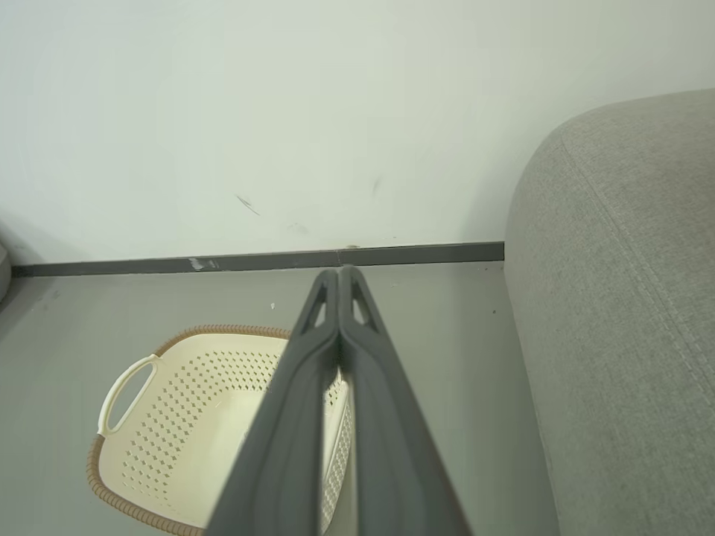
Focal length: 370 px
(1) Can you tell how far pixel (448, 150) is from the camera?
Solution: roughly 58.6 centimeters
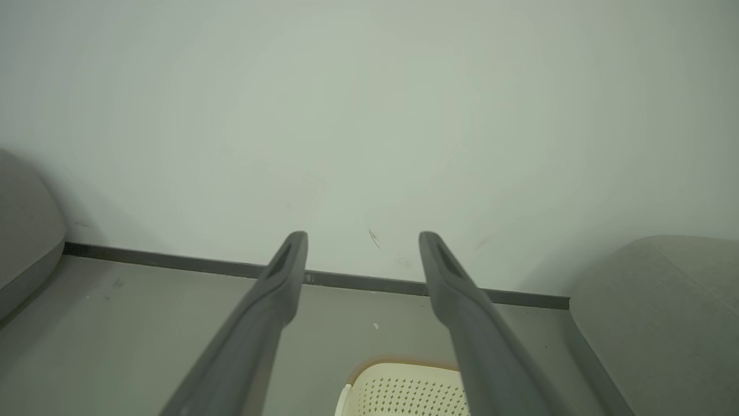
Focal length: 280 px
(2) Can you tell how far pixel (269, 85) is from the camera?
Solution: roughly 52.1 centimeters
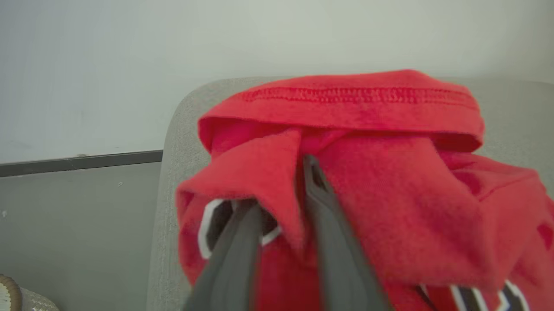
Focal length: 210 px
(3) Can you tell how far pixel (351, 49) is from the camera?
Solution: roughly 42.6 centimeters
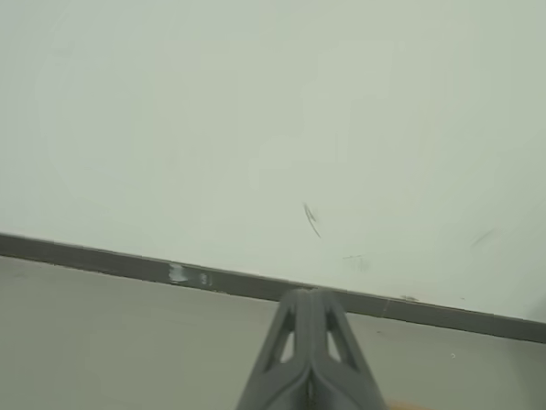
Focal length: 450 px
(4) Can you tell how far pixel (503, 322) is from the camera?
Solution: roughly 73.0 centimeters
